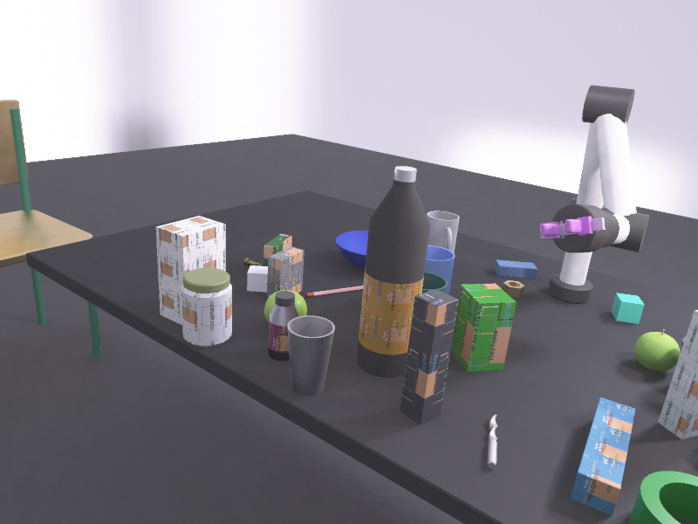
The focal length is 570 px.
larger camera distance the cup at (309, 353) or the nut at (513, 288) ... the nut
the cup at (309, 353) / the bottle at (393, 277) distance ... 158 millimetres
sensor-to-bottle at (393, 277) distance ... 802 millimetres
pixel (308, 286) z distance from camera ... 1157 millimetres
the jar at (207, 306) range from camera ... 874 millimetres
pixel (441, 483) observed depth ... 661 millimetres
camera depth of pixel (169, 410) ... 1792 millimetres
front-most of pixel (391, 308), pixel (604, 480) ... pixel (604, 480)
